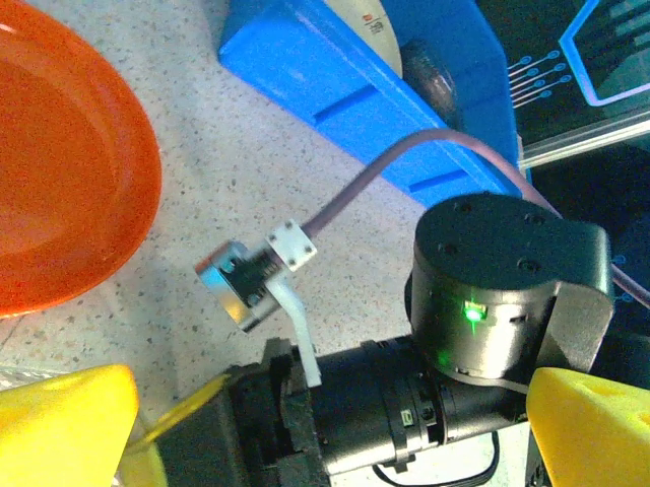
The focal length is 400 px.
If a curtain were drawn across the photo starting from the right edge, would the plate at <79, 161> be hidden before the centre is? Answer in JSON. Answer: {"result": "no"}
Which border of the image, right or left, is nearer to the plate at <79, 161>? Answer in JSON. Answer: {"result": "left"}
